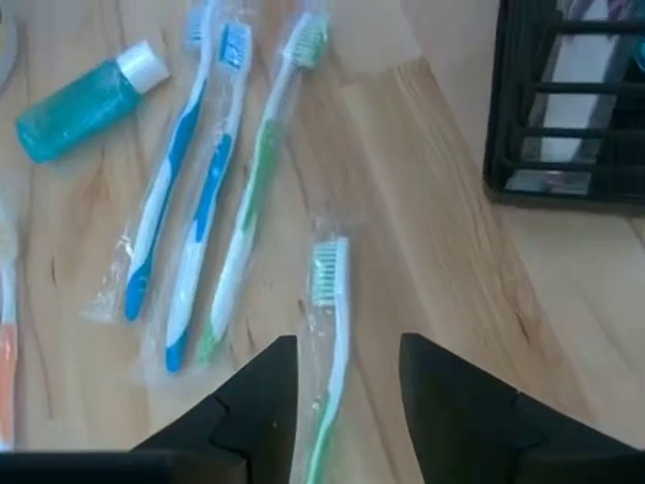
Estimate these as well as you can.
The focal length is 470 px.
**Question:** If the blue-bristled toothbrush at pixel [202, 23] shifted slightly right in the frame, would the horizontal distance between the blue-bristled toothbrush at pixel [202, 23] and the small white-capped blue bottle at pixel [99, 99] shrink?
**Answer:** No

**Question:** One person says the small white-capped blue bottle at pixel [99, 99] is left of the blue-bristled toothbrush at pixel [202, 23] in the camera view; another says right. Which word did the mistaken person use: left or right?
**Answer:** Right

